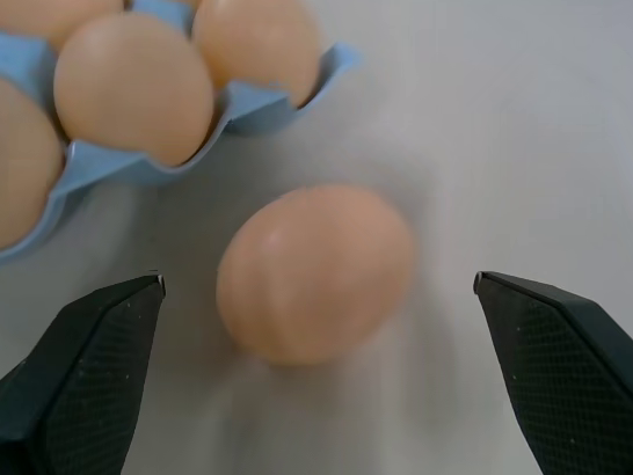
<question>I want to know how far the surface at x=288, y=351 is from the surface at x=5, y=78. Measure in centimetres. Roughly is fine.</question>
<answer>Somewhere around 9 cm.</answer>
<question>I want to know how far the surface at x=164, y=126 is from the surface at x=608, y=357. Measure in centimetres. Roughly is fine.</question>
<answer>Somewhere around 10 cm.</answer>
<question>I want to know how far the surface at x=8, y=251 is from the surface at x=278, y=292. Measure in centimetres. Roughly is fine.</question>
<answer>Somewhere around 6 cm.</answer>
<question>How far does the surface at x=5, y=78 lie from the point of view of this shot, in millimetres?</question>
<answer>105 mm.</answer>
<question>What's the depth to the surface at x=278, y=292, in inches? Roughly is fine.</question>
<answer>That's 4 in.</answer>
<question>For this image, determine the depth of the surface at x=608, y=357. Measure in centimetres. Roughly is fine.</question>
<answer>Close to 6 cm.</answer>
